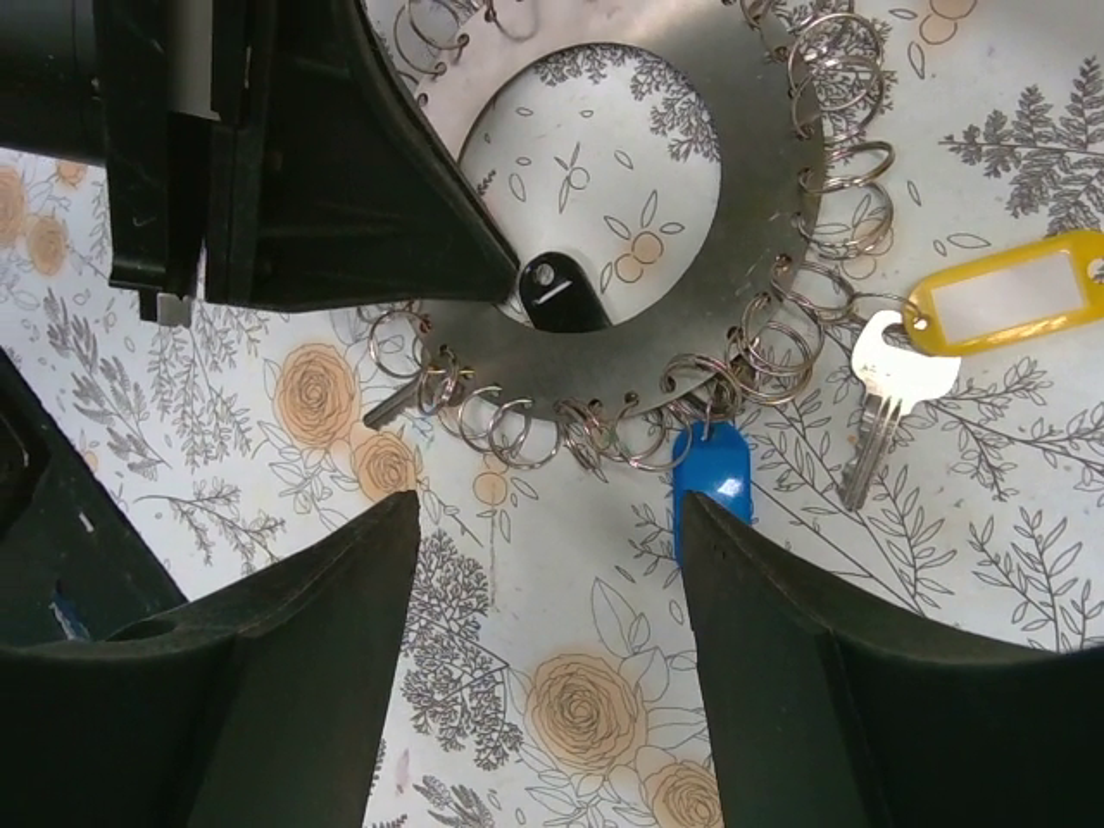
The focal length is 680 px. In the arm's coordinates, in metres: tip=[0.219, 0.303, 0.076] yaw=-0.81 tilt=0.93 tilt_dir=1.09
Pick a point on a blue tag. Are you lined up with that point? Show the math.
Blue tag: at (715, 470)
Going straight down, the gripper lands at: (631, 481)
Error right in the picture ≈ 0.027 m
Error up in the picture ≈ 0.005 m
Picture right, in the arm's axes = (cos(yaw), sin(yaw)) = (cos(-0.81), sin(-0.81)) = (0.689, -0.724)
Picture up, in the arm's axes = (-sin(yaw), cos(yaw)) = (0.724, 0.689)
Move = error right * picture right + error up * picture up = 0.027 * (0.689, -0.724) + 0.005 * (0.724, 0.689) = (0.022, -0.016) m
Goal = tip + move = (0.219, 0.303) + (0.022, -0.016) = (0.241, 0.287) m
Length of the move = sqrt(0.022^2 + (-0.016)^2) = 0.027 m
Lined up (within 0.02 m)? 0.027 >= 0.02, so no
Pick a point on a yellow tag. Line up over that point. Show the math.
Yellow tag: at (1041, 288)
Going straight down, the gripper lands at: (631, 481)
Error right in the picture ≈ 0.103 m
Error up in the picture ≈ 0.051 m
Picture right, in the arm's axes = (cos(yaw), sin(yaw)) = (cos(-0.81), sin(-0.81)) = (0.689, -0.724)
Picture up, in the arm's axes = (-sin(yaw), cos(yaw)) = (0.724, 0.689)
Move = error right * picture right + error up * picture up = 0.103 * (0.689, -0.724) + 0.051 * (0.724, 0.689) = (0.108, -0.039) m
Goal = tip + move = (0.219, 0.303) + (0.108, -0.039) = (0.327, 0.264) m
Length of the move = sqrt(0.108^2 + (-0.039)^2) = 0.115 m
Lined up before the move (within 0.02 m)? 0.115 >= 0.02, so no
